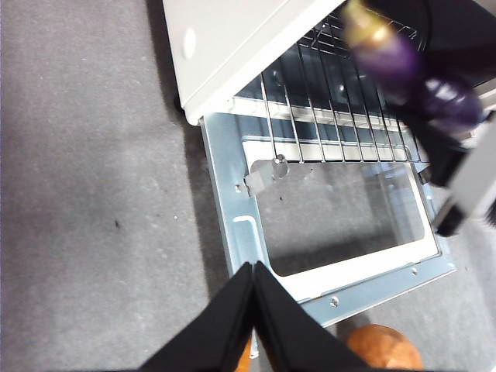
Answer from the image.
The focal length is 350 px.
Input: How far does the TCP still need to travel forward to reach the level of the eggplant at pixel (x=403, y=65)? Report lengths in inches. Digits only.
Output: 6.7
Input: does the gripper need to shift left to line up with the eggplant at pixel (x=403, y=65)
Output: No
